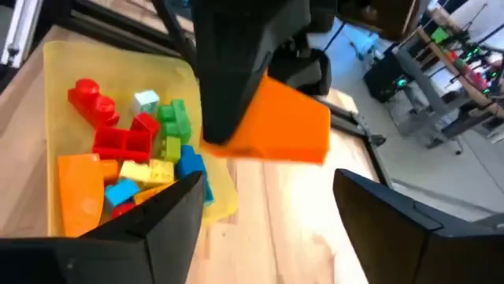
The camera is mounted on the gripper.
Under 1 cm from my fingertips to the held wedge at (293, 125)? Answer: Nope.
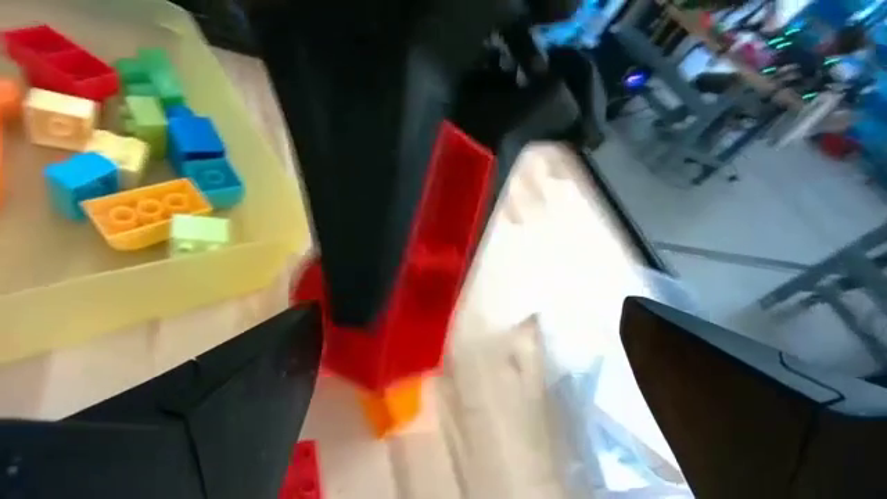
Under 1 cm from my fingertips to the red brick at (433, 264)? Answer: Nope.
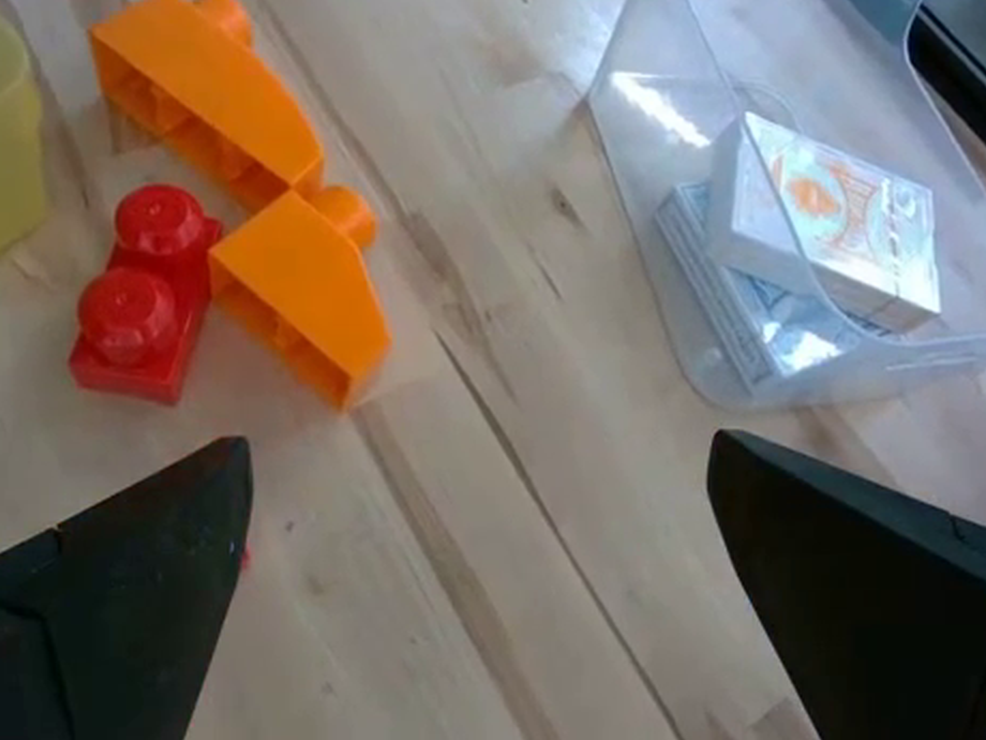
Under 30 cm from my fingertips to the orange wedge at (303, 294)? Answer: Yep.
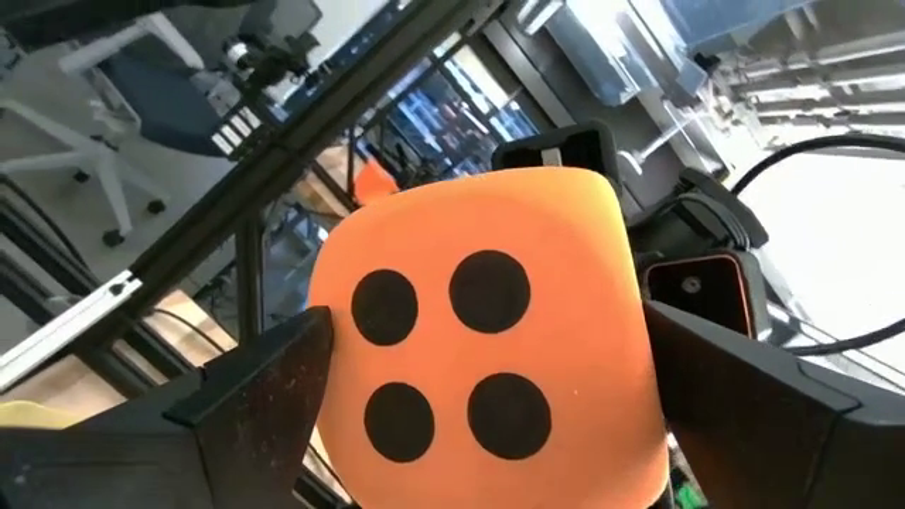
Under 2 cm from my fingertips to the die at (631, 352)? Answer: Nope.
